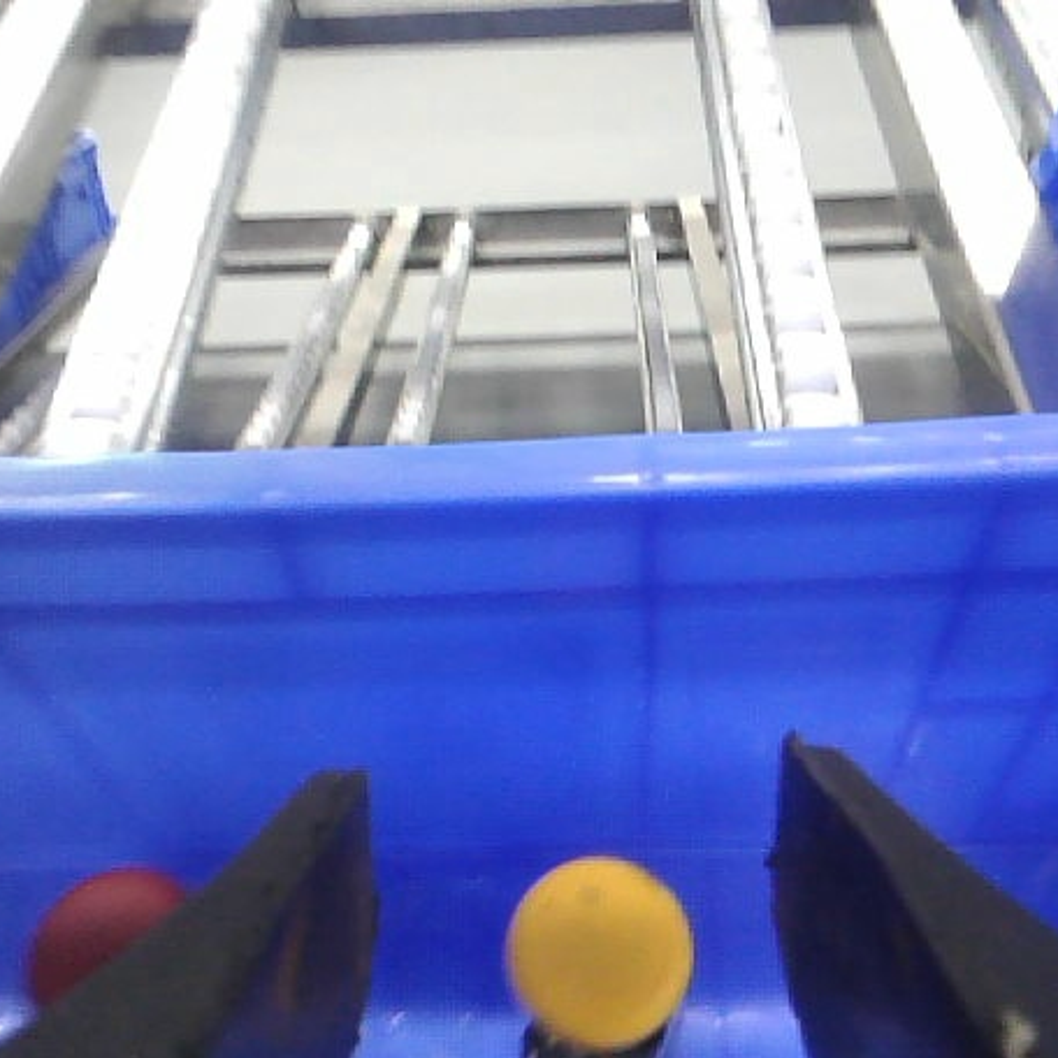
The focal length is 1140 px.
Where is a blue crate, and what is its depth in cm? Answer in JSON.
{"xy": [89, 662], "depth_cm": 25.0}
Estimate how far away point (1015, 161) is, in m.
0.533
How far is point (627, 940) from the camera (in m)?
0.238
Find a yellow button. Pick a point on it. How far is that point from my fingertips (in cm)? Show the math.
Where the fingertips would meet: at (579, 844), depth ≈ 11.7 cm
Yellow button: at (599, 952), depth ≈ 23.7 cm
Ahead = object depth − fingertip depth = 23.7 − 11.7 = 12.0 cm
Right of the fingertips ≈ 0.7 cm
Down from the fingertips ≈ 5.5 cm
Distance = √(ahead² + right² + down²) = √(12.0² + 0.7² + 5.5²) = 13.2 cm
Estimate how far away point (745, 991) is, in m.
0.306
